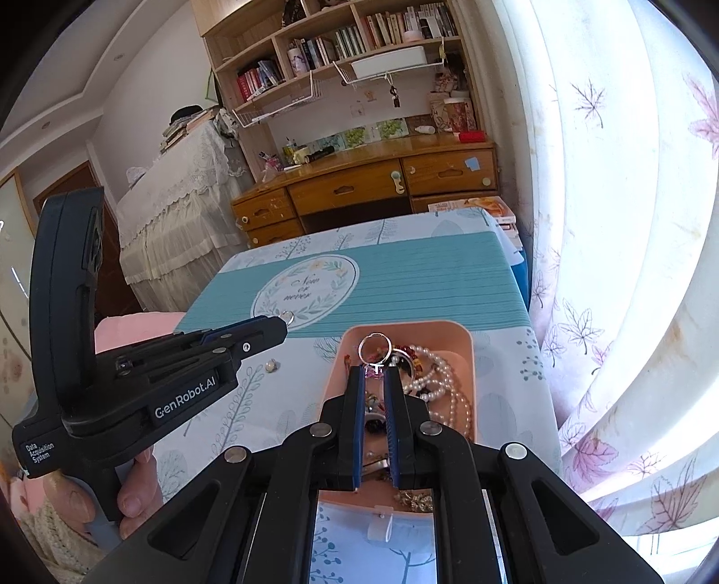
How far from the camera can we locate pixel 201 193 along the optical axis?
114.9 centimetres

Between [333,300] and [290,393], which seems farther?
[333,300]

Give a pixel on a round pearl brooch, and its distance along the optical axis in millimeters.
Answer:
(271, 366), 334 millimeters

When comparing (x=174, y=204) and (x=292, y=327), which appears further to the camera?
(x=174, y=204)

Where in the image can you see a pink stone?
[375, 349]

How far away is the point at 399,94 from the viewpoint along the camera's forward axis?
43.13 inches

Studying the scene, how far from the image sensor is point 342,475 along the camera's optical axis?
0.062m

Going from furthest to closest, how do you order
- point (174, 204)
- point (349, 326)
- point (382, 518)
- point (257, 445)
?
point (174, 204), point (349, 326), point (257, 445), point (382, 518)

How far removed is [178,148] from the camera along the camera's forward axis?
110.5 cm

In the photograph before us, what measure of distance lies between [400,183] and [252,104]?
95.4cm

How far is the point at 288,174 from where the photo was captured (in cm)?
116.9

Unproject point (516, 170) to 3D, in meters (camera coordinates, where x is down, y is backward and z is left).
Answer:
(-0.439, -0.706, -0.460)

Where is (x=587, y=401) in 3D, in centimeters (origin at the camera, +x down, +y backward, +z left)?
(12.5, -27.2, -29.2)

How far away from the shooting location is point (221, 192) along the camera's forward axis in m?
1.201

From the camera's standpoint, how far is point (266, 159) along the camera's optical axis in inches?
51.45

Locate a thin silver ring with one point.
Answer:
(286,318)

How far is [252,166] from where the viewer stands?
4.107 feet

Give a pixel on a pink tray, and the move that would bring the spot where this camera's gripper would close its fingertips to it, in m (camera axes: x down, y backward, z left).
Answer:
(459, 335), offset (-0.012, -0.124, -0.082)

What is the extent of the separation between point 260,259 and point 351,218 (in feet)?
1.886

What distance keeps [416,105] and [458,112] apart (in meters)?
0.386

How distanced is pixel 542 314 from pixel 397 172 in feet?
2.250
